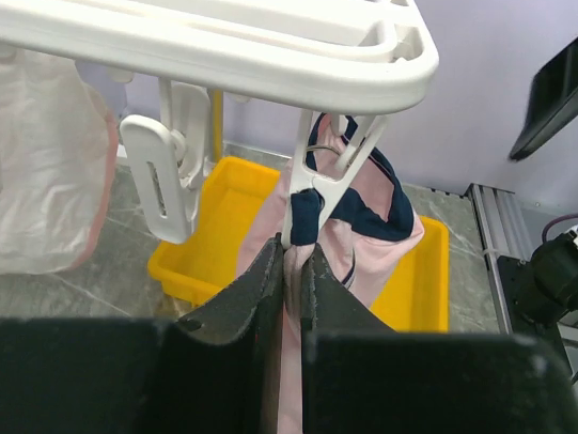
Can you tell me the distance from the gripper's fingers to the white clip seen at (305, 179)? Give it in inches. About 1.3in
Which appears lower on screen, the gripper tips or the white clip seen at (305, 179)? The gripper tips
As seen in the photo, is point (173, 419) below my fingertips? Yes
